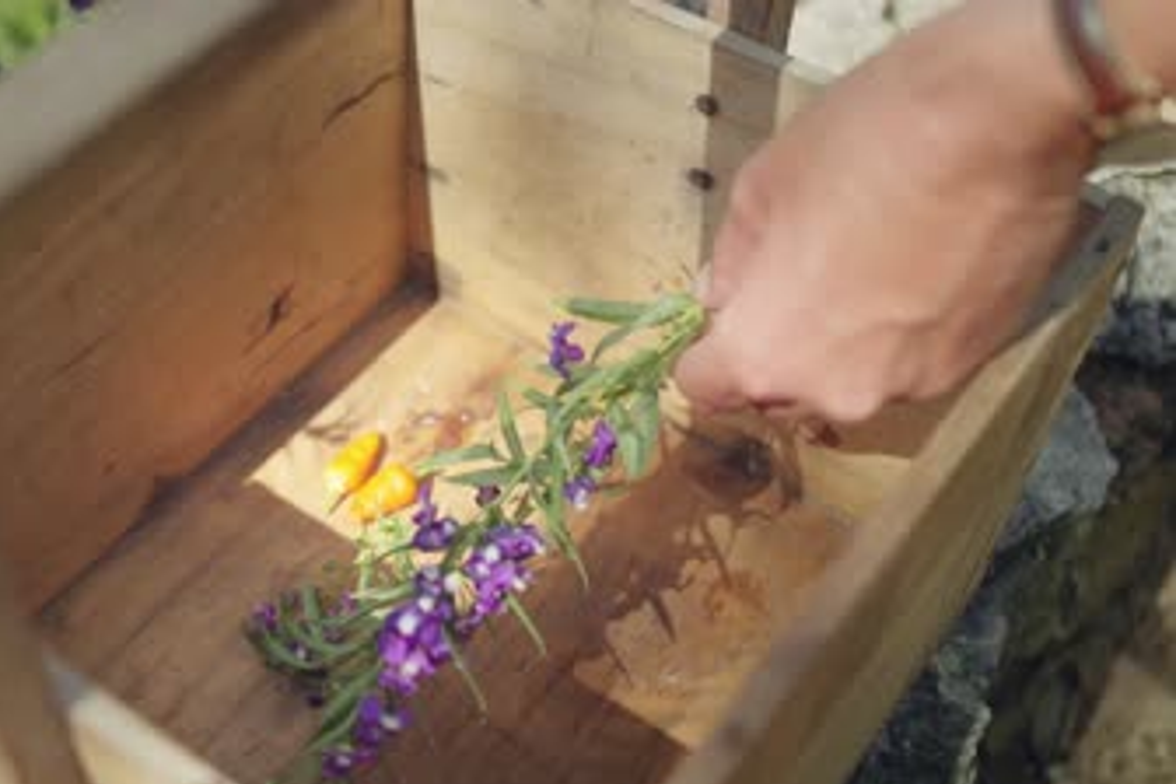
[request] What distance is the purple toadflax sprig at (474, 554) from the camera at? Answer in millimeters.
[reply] ~735 millimeters
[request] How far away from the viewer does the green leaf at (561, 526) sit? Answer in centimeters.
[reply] ~74.5 centimeters
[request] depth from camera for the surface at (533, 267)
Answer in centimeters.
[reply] ~84.1 centimeters
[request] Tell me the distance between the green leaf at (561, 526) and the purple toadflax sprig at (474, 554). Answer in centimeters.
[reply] ~2.9 centimeters
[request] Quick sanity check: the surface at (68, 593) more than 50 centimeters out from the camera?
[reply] yes
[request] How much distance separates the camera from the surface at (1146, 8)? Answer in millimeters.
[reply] ~623 millimeters
